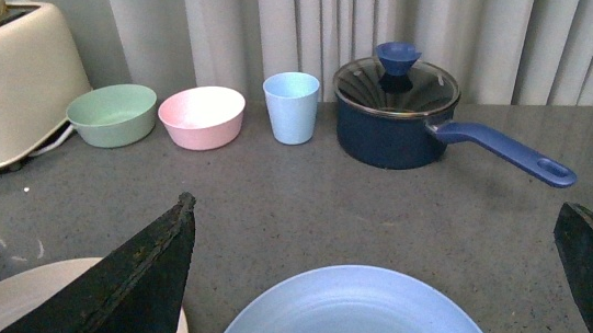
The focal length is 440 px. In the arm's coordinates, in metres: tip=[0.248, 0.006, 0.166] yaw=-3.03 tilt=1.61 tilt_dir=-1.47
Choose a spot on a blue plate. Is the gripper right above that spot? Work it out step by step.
Blue plate: at (352, 325)
Spot straight below the gripper: below the image
Gap right in the image ≈ -0.001 m
Gap up in the image ≈ 0.164 m
Image right, in the arm's axes = (cos(yaw), sin(yaw)) = (cos(-3.03), sin(-3.03)) = (-0.994, -0.111)
Image up, in the arm's axes = (-sin(yaw), cos(yaw)) = (0.111, -0.994)
Move = gap right * image right + gap up * image up = -0.001 * (-0.994, -0.111) + 0.164 * (0.111, -0.994) = (0.019, -0.163) m
New position = tip + move = (0.248, 0.006) + (0.019, -0.163) = (0.267, -0.157) m
Distance to move = sqrt(0.019^2 + (-0.163)^2) = 0.164 m
Lined up (within 0.02 m)? 0.164 >= 0.02, so no
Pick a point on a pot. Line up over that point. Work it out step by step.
Pot: at (396, 113)
Spot straight below the gripper: below the image
Gap right in the image ≈ 0.060 m
Gap up in the image ≈ 0.384 m
Image right, in the arm's axes = (cos(yaw), sin(yaw)) = (cos(-3.03), sin(-3.03)) = (-0.994, -0.111)
Image up, in the arm's axes = (-sin(yaw), cos(yaw)) = (0.111, -0.994)
Move = gap right * image right + gap up * image up = 0.060 * (-0.994, -0.111) + 0.384 * (0.111, -0.994) = (-0.017, -0.388) m
New position = tip + move = (0.248, 0.006) + (-0.017, -0.388) = (0.231, -0.382) m
Distance to move = sqrt((-0.017)^2 + (-0.388)^2) = 0.388 m
Lined up before moving (within 0.02 m)? 0.388 >= 0.02, so no
